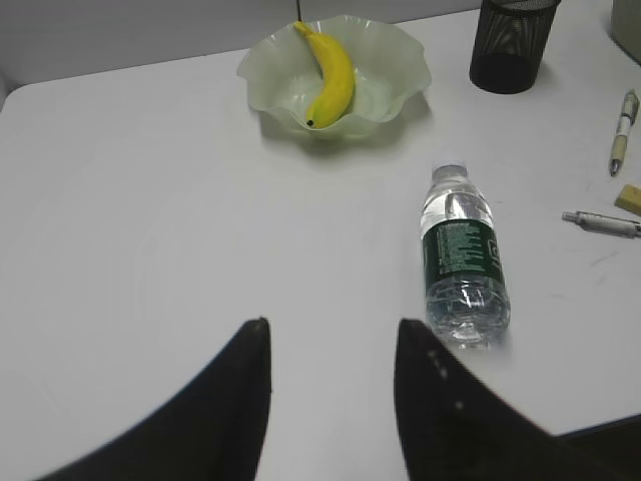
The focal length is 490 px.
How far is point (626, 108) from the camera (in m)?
0.534
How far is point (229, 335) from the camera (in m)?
0.396
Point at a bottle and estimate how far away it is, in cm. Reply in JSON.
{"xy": [461, 256], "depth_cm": 36.3}
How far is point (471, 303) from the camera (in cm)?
34.7
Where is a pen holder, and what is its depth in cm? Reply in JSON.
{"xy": [511, 45], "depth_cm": 54.0}
